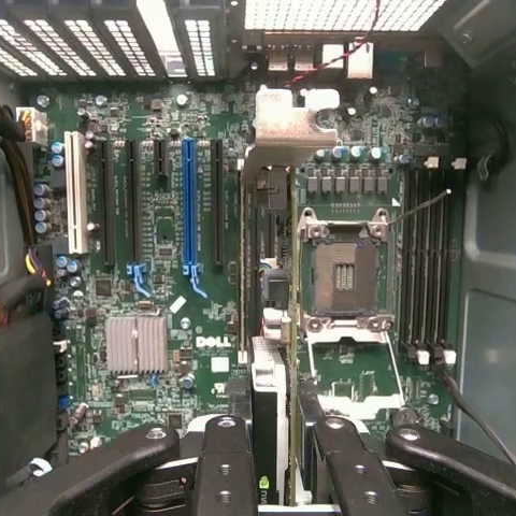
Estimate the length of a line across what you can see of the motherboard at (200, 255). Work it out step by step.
Real span ≈ 30.5 cm
Opposite edges: (54, 264), (460, 240)
Span in the image = √((460 - 54)² + (264 - 240)²) = 407 px
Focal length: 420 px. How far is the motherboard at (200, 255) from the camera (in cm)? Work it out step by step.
Distance = focal length · real span / span in the image = 420 · 30.5 / 407 = 31.5 cm
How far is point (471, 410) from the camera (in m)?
0.282
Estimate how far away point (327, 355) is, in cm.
32.9
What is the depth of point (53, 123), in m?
0.306
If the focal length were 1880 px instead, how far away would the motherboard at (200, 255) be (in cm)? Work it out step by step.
Distance = focal length · real span / span in the image = 1880 · 30.5 / 407 = 140.9 cm
